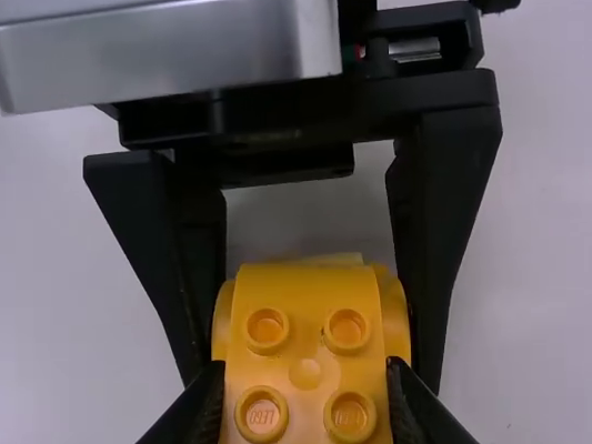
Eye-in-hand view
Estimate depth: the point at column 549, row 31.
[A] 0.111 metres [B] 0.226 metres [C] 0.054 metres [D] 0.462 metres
B
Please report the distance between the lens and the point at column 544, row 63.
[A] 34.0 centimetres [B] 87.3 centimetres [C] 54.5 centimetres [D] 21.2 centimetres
D
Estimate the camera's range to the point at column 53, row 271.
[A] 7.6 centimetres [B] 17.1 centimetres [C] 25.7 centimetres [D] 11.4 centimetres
B
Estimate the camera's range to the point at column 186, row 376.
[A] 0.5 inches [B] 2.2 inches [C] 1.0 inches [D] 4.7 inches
D
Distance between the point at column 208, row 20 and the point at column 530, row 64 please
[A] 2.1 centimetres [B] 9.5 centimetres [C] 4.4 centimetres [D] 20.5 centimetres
D
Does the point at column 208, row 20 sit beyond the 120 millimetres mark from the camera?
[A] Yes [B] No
B
